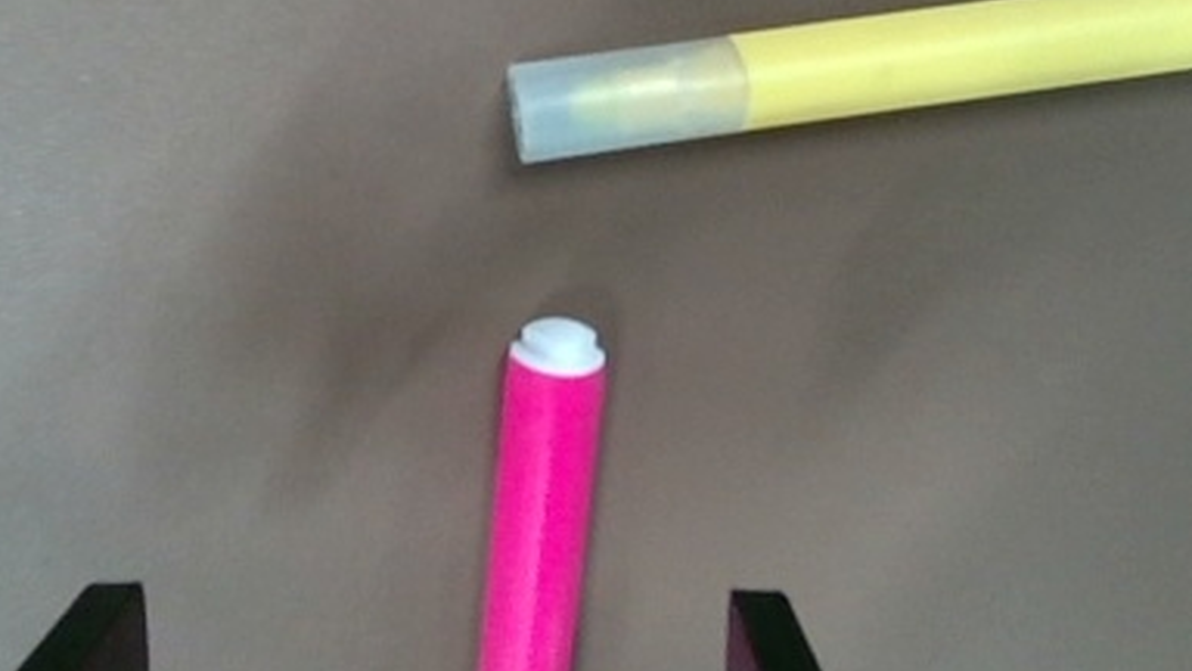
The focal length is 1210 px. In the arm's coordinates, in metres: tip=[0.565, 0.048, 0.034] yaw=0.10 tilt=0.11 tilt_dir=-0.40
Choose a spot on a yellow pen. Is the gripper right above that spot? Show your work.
Yellow pen: pixel (917, 60)
Going straight down, the gripper lands at: (435, 509)
Gap right in the picture ≈ 0.078 m
Gap up in the picture ≈ 0.075 m
Picture right, in the arm's axes = (cos(yaw), sin(yaw)) = (cos(0.10), sin(0.10)) = (0.995, 0.100)
Picture up, in the arm's axes = (-sin(yaw), cos(yaw)) = (-0.100, 0.995)
Move = gap right · picture right + gap up · picture up = 0.078 · (0.995, 0.100) + 0.075 · (-0.100, 0.995) = (0.070, 0.082) m
Target = tip + move = (0.565, 0.048) + (0.070, 0.082) = (0.635, 0.130) m
Distance to move = √(0.070² + 0.082²) = 0.108 m
Lined up (within 0.02 m)? 0.108 ≥ 0.02, so no
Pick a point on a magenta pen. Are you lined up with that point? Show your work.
Magenta pen: pixel (538, 641)
Going straight down, the gripper lands at: (435, 509)
Gap right in the picture ≈ 0.016 m
Gap up in the picture ≈ -0.023 m
Picture right, in the arm's axes = (cos(yaw), sin(yaw)) = (cos(0.10), sin(0.10)) = (0.995, 0.100)
Picture up, in the arm's axes = (-sin(yaw), cos(yaw)) = (-0.100, 0.995)
Move = gap right · picture right + gap up · picture up = 0.016 · (0.995, 0.100) + (-0.023) · (-0.100, 0.995) = (0.018, -0.021) m
Target = tip + move = (0.565, 0.048) + (0.018, -0.021) = (0.583, 0.027) m
Distance to move = √(0.018² + (-0.021)²) = 0.028 m
Lined up (within 0.02 m)? 0.028 ≥ 0.02, so no
